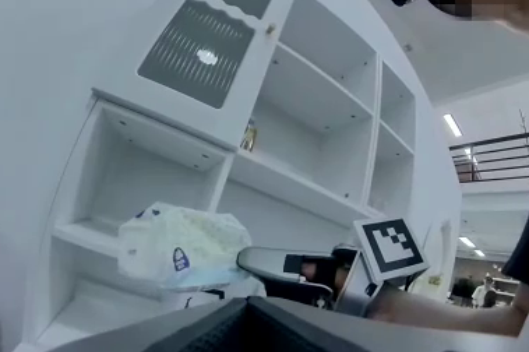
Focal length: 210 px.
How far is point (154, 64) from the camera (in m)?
0.358
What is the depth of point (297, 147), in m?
0.751
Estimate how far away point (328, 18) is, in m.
0.595
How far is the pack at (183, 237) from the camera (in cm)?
22.3
